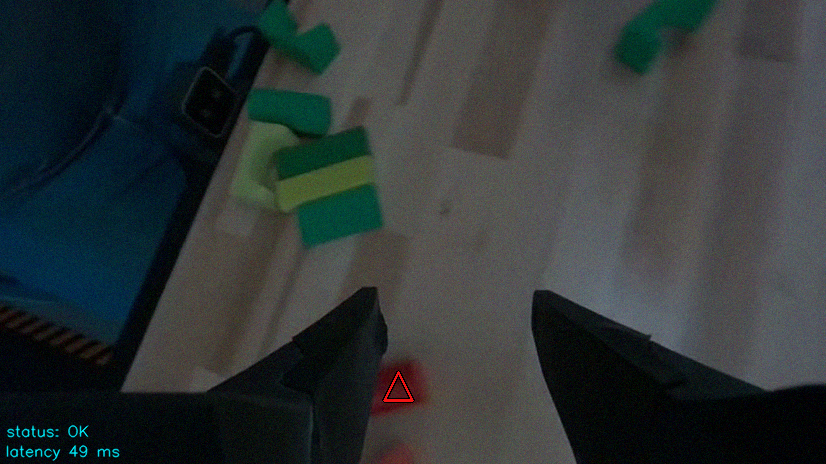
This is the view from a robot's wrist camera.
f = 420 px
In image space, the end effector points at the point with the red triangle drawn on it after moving down.
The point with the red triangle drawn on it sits 25 cm from the camera.
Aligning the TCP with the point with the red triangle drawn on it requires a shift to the left.
